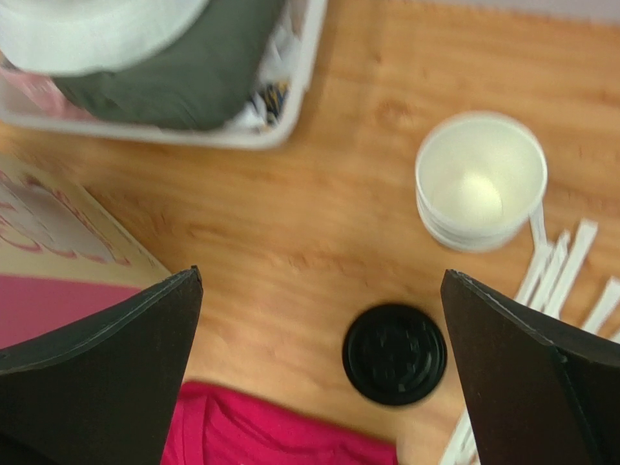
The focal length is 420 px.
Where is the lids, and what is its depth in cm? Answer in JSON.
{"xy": [394, 353], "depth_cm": 37.2}
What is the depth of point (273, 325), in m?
0.442
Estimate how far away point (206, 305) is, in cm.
46.1
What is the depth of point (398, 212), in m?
0.445
